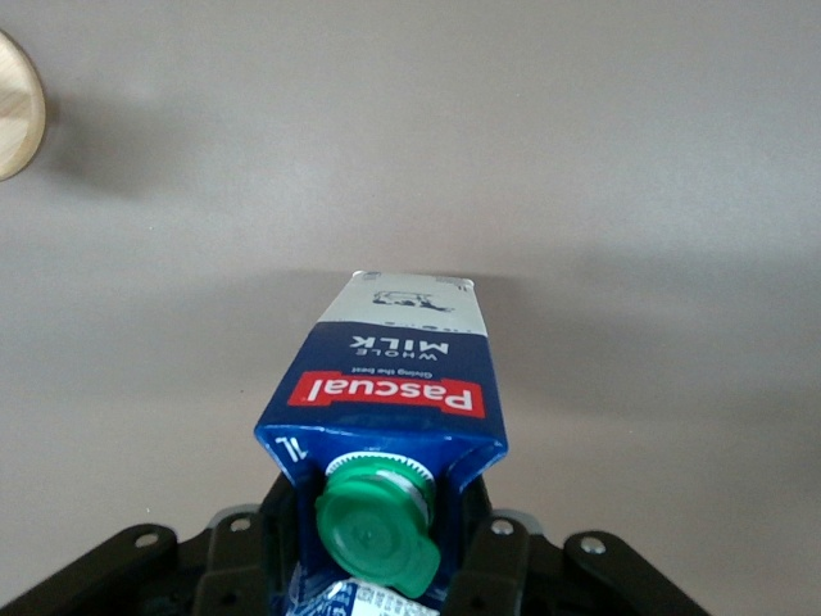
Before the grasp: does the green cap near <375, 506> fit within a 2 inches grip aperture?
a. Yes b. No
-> a. Yes
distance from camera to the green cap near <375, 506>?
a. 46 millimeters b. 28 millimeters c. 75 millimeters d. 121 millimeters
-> d. 121 millimeters
